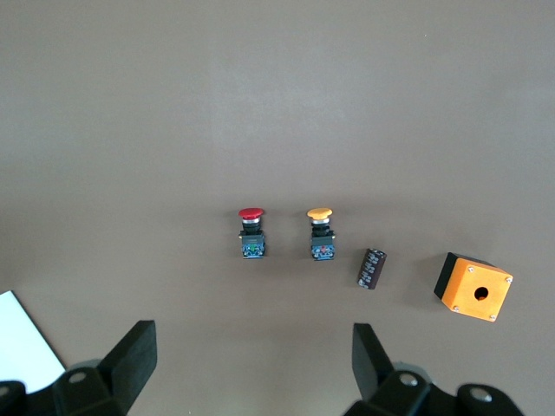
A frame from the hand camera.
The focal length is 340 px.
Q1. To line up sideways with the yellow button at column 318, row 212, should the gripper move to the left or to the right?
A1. Right.

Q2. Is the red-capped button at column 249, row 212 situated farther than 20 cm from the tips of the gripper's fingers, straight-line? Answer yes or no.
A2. Yes.

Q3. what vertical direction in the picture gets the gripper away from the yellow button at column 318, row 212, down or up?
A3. Down.

